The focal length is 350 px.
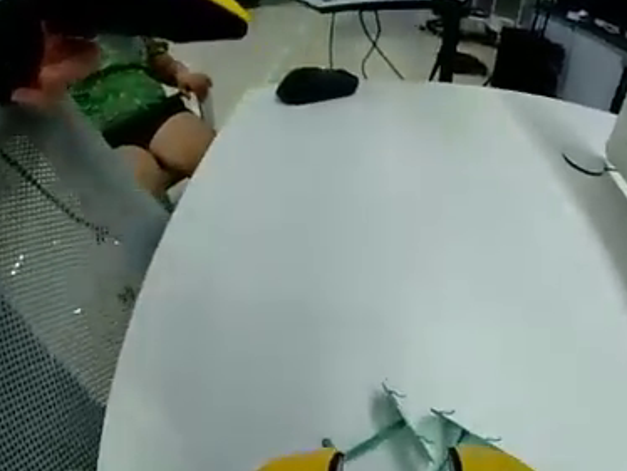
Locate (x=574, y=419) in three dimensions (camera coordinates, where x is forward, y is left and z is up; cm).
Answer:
(12.8, -13.2, -9.4)

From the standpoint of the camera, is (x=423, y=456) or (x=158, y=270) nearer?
(x=423, y=456)

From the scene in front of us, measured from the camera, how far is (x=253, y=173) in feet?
1.016

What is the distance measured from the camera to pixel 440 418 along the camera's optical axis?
146 millimetres

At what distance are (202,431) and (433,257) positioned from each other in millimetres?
174

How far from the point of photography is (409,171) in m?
0.289

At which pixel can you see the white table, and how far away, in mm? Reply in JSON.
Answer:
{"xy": [408, 257], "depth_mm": 221}

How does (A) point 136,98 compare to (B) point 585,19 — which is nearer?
(A) point 136,98

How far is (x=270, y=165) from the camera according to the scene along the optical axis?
0.317m

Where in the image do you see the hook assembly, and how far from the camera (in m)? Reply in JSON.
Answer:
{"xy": [404, 431], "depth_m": 0.144}

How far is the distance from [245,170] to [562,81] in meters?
2.452

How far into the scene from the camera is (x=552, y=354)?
158 millimetres

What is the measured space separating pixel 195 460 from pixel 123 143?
3.317 ft

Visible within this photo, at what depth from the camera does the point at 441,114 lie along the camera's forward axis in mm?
367

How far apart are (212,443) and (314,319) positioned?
3.54 inches

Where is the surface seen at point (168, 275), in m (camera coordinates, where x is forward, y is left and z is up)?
(0.237, 0.104, -0.025)

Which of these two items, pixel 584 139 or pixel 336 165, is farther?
pixel 584 139

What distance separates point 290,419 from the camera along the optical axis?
0.157 meters

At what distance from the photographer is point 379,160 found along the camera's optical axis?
0.304 meters
